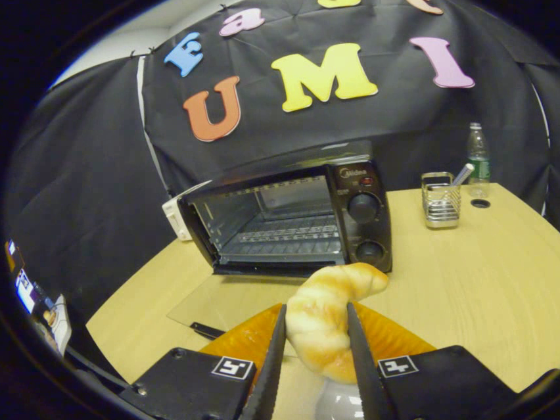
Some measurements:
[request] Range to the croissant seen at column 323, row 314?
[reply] Around 11.3 centimeters
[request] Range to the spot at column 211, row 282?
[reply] Around 39.2 centimeters
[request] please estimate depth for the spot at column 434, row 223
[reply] Around 33.2 centimeters
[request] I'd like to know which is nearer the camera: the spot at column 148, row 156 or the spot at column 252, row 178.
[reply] The spot at column 252, row 178
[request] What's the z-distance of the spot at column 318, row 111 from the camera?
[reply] Around 68.9 centimeters
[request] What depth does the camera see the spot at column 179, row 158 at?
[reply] Around 100.4 centimeters
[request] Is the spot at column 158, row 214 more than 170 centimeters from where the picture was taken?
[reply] No
